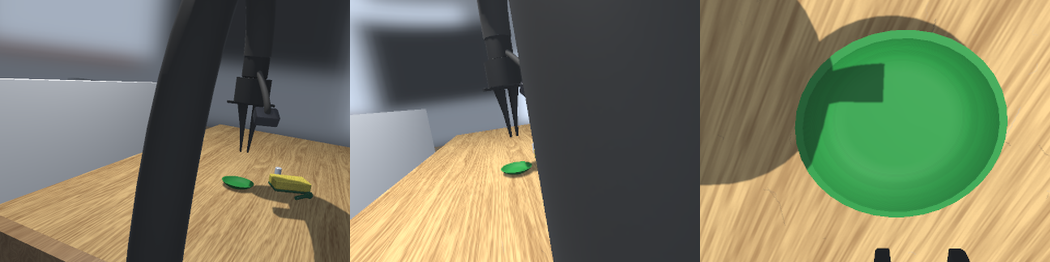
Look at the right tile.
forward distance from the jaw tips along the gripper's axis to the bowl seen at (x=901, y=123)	9 centimetres
